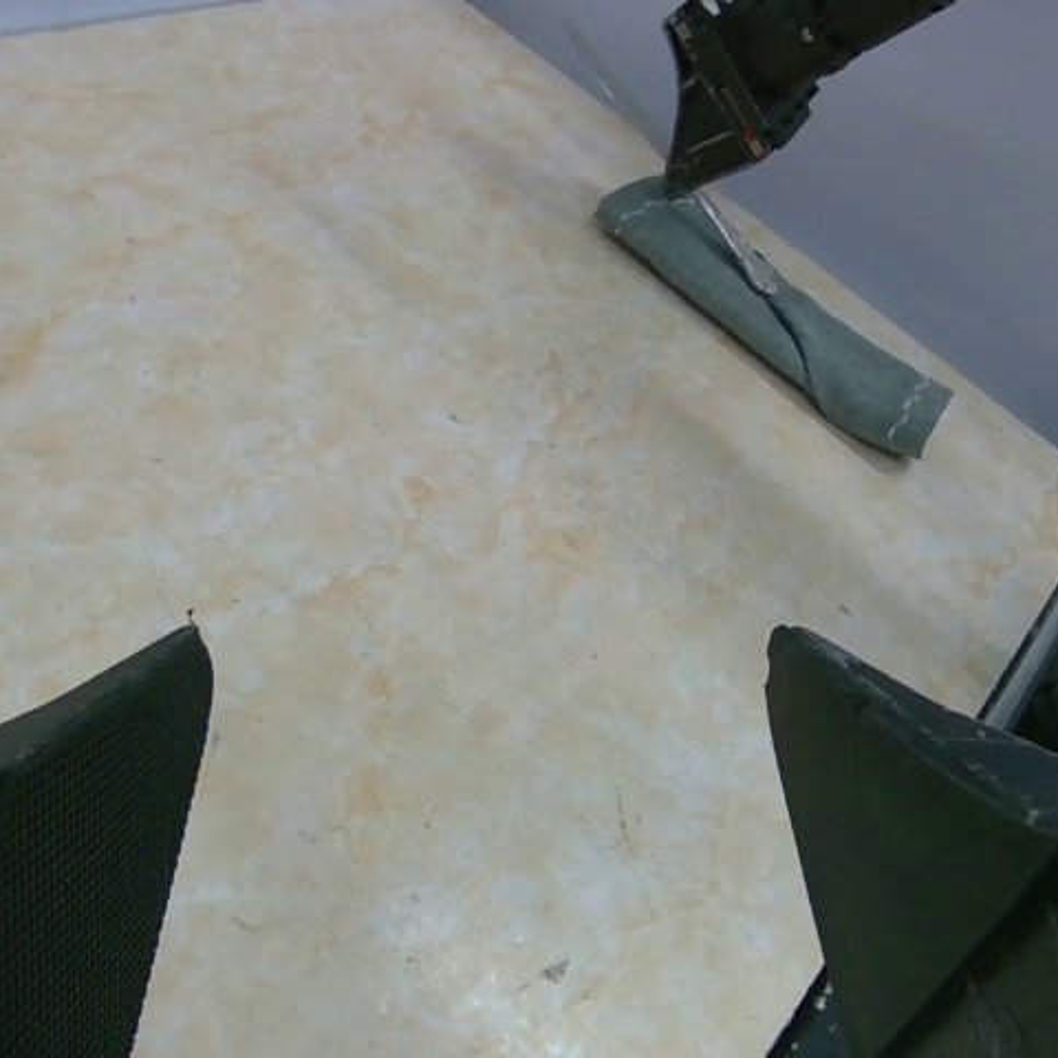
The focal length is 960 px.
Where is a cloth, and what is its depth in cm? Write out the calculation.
Pixel: (873, 395)
Endpoints: (610, 197), (929, 435)
Size in the image = √((929 - 610)² + (435 - 197)²) = 398 px
Real size ≈ 26.4 cm
Distance from the camera = focal length × real size / size in the image = 960 × 26.4 / 398 = 63.7 cm
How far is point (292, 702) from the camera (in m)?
0.391
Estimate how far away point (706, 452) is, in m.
0.562
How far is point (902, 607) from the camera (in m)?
0.532
